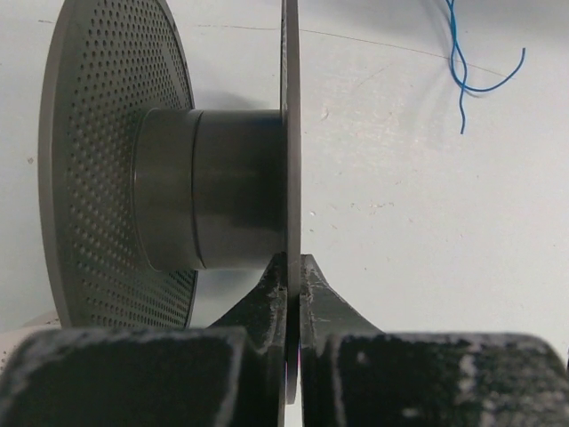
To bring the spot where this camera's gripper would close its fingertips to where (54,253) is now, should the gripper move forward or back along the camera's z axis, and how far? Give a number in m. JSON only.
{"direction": "back", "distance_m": 0.041}

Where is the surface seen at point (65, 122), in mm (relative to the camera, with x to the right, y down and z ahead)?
(-64, -27, 113)

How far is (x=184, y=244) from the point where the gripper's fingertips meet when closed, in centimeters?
5.1

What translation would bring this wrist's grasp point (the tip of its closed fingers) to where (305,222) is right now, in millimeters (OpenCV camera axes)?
(12, -12, 150)

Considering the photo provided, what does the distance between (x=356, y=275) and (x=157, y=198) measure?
0.189 meters

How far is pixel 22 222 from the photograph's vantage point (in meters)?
0.291

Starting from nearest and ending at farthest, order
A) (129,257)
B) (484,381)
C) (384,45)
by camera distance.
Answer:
(484,381) → (129,257) → (384,45)

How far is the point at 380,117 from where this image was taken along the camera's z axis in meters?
0.302

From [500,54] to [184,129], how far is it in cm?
27.9

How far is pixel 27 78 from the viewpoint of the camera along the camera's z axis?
0.954 feet

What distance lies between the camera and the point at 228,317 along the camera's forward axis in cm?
8.6

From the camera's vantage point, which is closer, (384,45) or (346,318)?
(346,318)

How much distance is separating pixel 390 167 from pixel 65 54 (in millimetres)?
241

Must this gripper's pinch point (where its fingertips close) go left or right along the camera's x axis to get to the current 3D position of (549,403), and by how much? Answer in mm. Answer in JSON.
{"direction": "right", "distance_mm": 17}

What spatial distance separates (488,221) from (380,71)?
0.495 feet

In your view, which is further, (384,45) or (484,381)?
(384,45)

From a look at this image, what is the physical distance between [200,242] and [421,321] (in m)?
0.214

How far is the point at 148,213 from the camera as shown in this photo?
6.18 inches

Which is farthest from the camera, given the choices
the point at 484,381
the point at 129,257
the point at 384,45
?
the point at 384,45

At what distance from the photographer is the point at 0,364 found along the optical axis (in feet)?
0.738

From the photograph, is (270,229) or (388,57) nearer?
(270,229)

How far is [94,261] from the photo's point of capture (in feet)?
0.418

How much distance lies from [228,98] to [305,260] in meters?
0.201

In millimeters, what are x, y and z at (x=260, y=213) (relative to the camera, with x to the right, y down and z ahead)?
(-10, 0, 163)

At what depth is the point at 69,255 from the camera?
0.376 ft

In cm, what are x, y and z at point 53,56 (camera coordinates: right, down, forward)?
(-6.5, -4.5, 11.0)

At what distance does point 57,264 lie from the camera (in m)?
0.109
